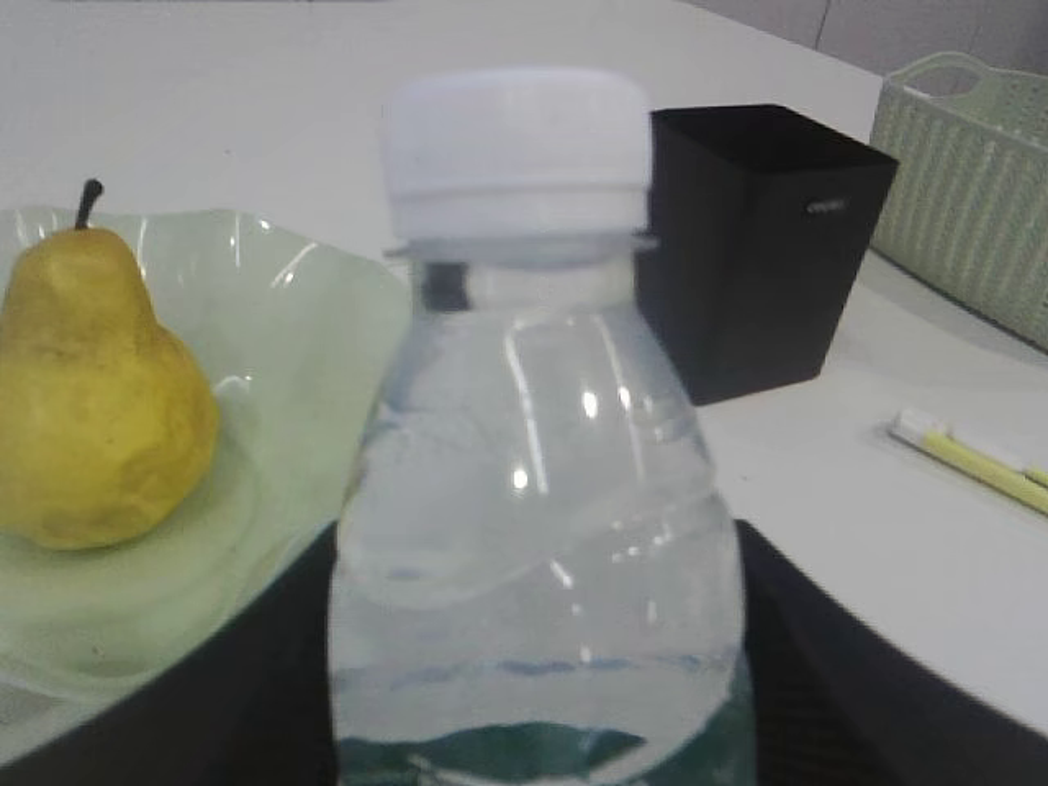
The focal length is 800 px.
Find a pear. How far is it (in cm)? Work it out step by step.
Position in the image: (107, 402)
Opposite edges: (108, 231), (108, 544)
Apparent size = 544 - 231 = 313 px
True size ≈ 8.9 cm
Depth = focal length · true size / apparent size = 800 · 8.9 / 313 = 22.7 cm
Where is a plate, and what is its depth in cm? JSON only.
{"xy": [292, 323], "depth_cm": 31.0}
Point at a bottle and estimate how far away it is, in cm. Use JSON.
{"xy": [536, 623], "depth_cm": 8.3}
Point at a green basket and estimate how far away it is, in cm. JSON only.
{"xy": [966, 208], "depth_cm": 43.8}
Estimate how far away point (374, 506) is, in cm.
8.9
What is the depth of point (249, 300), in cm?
31.4
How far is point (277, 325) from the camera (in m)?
0.311
